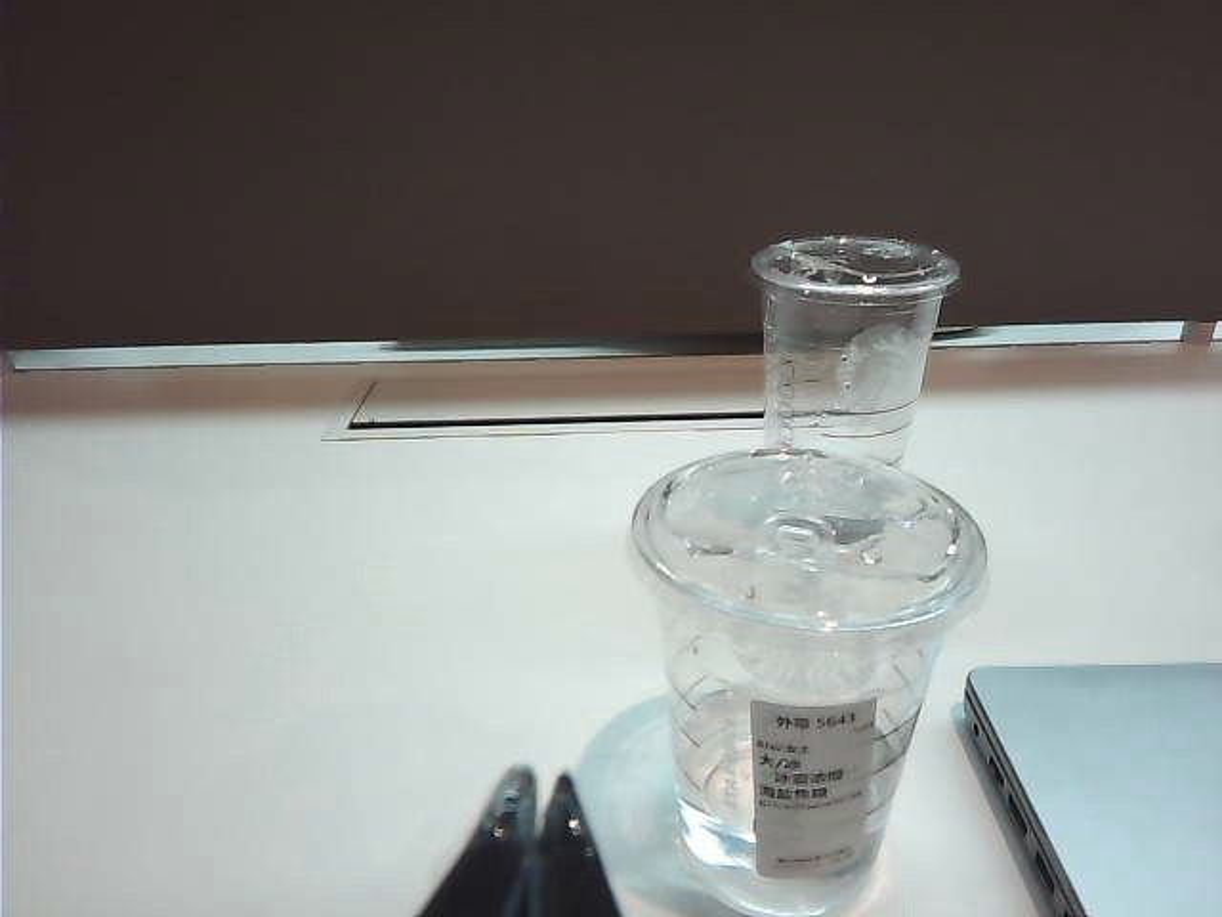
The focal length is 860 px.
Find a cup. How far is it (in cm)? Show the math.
Position in the image: (850, 300)
Opposite edges: (764, 332), (924, 355)
Span in pixels = √((924 - 764)² + (355 - 332)²) = 162 px
Real span ≈ 7.5 cm
Depth = focal length · real span / span in pixels = 860 · 7.5 / 162 = 39.8 cm
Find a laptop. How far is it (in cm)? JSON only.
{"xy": [1100, 755], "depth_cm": 29.8}
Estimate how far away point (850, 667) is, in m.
0.208
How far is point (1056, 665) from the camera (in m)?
0.373
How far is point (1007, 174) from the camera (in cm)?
65.3
